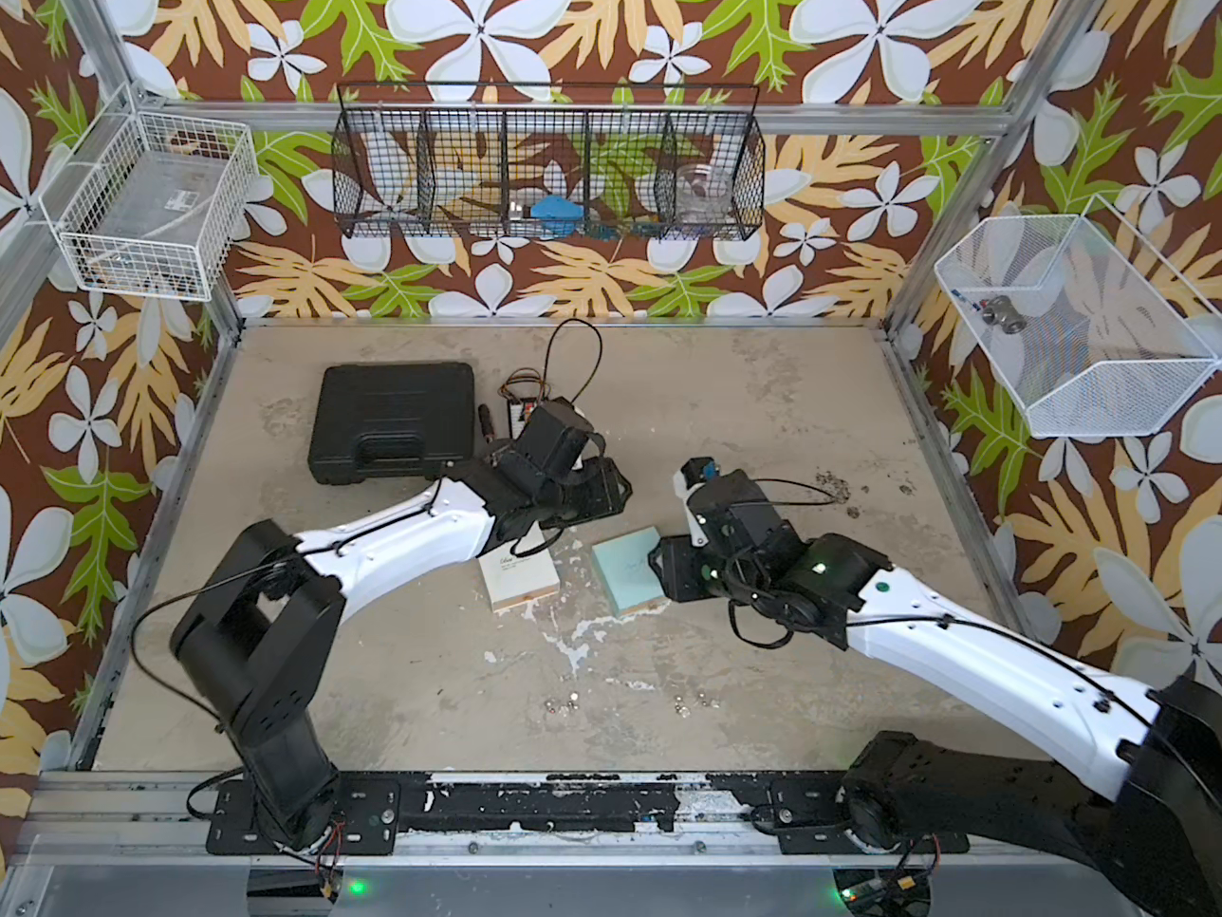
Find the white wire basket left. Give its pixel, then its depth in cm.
(148, 203), 86.1 cm
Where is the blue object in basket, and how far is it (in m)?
(560, 215), 0.965 m
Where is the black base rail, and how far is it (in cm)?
(806, 811), 76.0 cm
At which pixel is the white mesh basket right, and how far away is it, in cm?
(1090, 331), 83.3 cm
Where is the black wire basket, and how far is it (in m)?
(440, 161), 1.007 m
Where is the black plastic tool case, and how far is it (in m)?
(373, 419), 1.035 m
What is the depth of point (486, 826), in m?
0.756
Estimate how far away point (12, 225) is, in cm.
74.1
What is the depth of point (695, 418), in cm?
110.3
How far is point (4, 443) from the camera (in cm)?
72.8
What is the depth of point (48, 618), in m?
0.801
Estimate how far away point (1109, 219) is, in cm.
80.0
